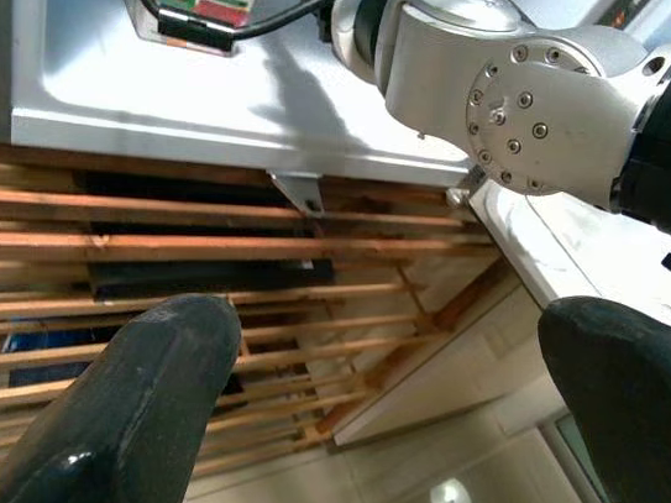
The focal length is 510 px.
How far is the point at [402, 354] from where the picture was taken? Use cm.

~69.1 cm.

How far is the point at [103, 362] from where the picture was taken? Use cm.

~6.8 cm.

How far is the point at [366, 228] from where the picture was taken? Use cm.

~37.7 cm.

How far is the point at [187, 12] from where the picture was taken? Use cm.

~30.1 cm.

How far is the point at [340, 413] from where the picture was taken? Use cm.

~80.7 cm.

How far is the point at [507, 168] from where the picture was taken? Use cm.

~18.7 cm.

